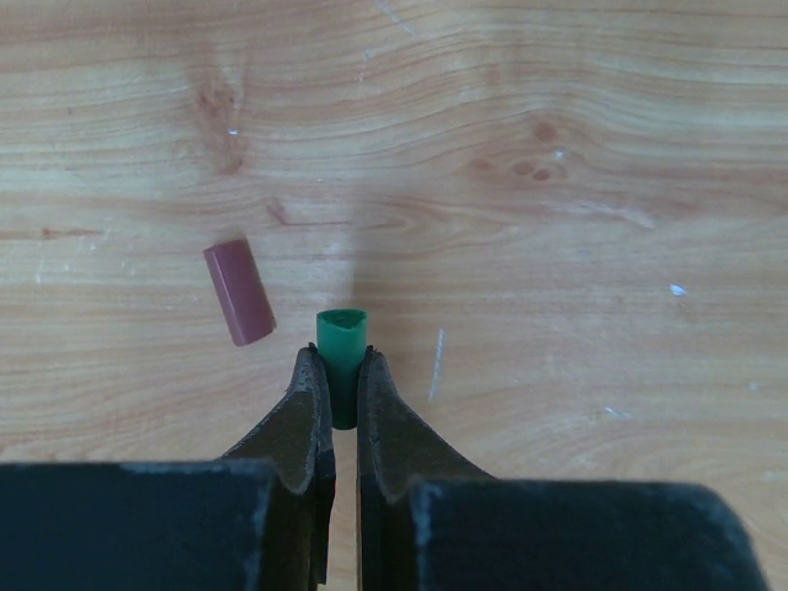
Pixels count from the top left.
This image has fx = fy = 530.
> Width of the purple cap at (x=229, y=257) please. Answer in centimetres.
1.3 cm.
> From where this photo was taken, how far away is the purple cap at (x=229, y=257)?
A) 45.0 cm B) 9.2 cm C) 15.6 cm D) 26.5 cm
C
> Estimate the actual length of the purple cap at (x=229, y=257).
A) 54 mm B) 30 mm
B
